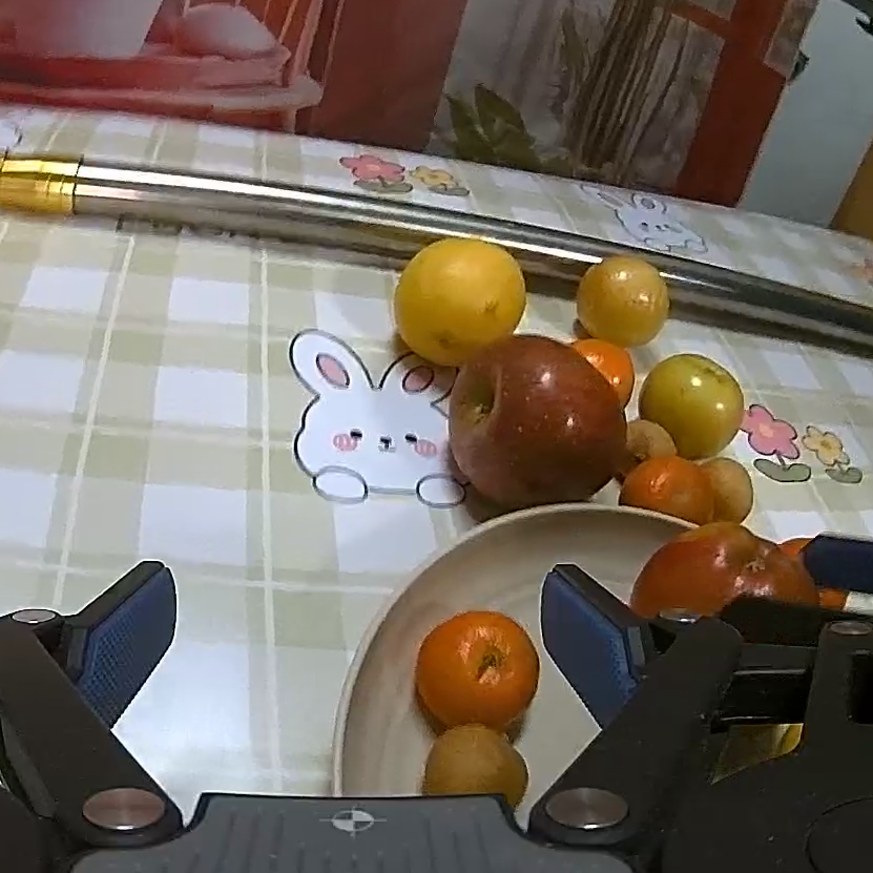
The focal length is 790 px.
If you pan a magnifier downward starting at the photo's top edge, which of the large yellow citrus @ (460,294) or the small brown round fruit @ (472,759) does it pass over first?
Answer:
The large yellow citrus.
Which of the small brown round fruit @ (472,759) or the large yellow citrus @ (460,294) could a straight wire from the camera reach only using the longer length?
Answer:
The large yellow citrus.
